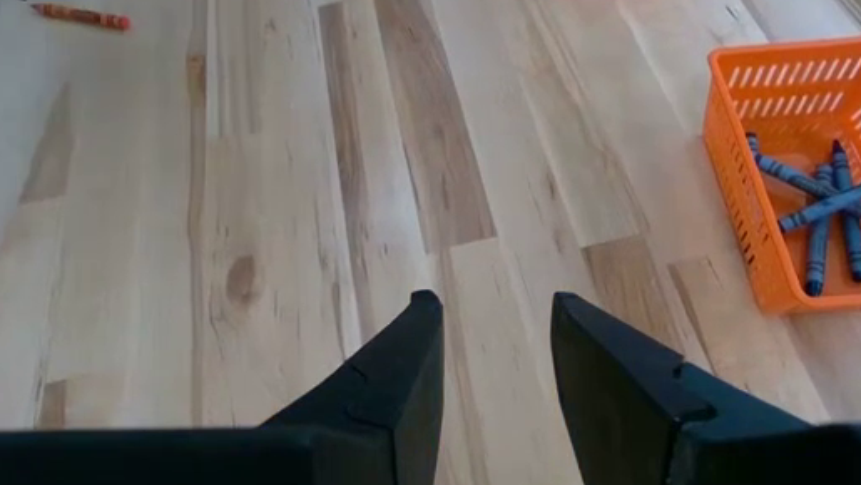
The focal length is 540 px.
The gap from the gripper tips to the orange basket near <806, 94> is around 309 millimeters.
